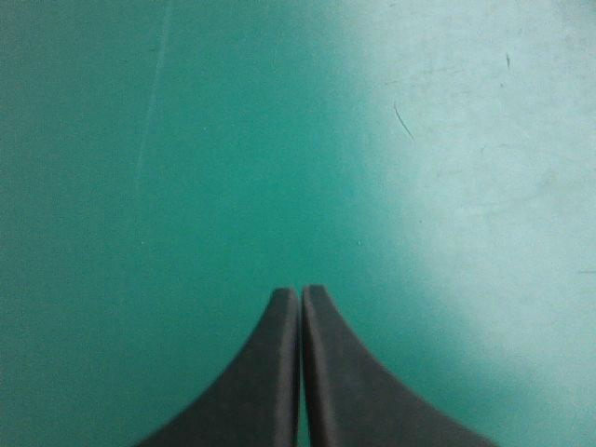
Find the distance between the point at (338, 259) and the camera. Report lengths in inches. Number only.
8.2

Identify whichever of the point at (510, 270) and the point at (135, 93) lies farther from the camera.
point at (135, 93)

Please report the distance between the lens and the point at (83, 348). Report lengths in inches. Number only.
9.2

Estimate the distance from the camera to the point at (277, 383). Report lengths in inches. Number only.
2.9

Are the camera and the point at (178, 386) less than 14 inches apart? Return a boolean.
true

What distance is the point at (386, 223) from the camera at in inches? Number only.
8.2

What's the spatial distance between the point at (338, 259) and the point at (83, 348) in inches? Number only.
5.4

